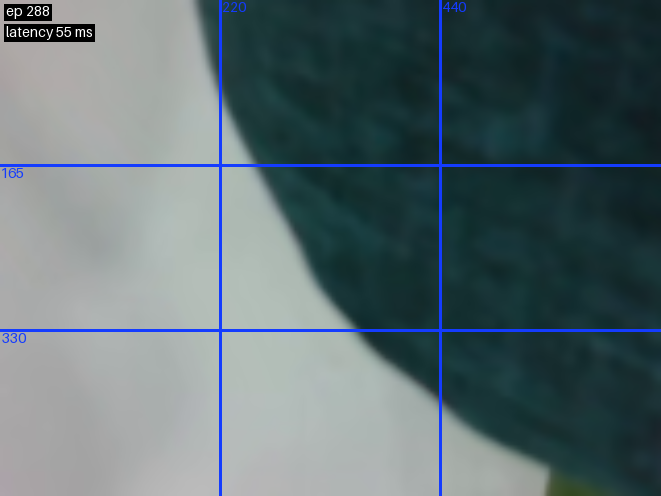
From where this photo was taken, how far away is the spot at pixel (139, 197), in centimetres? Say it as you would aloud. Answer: twenty-six centimetres
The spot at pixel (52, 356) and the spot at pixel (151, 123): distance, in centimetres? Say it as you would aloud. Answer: seven centimetres
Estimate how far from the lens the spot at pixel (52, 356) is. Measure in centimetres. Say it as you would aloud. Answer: twenty-seven centimetres
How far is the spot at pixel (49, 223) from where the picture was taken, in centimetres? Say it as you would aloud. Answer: twenty-six centimetres
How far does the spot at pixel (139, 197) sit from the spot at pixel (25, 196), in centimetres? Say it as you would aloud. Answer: three centimetres
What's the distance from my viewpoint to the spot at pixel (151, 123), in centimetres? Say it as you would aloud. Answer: twenty-five centimetres
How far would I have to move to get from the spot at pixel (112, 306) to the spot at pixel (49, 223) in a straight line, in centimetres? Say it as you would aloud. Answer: three centimetres
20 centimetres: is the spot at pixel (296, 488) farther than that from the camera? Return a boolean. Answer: true
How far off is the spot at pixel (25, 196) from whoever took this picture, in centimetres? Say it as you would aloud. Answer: twenty-seven centimetres
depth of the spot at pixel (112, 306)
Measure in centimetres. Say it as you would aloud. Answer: twenty-six centimetres
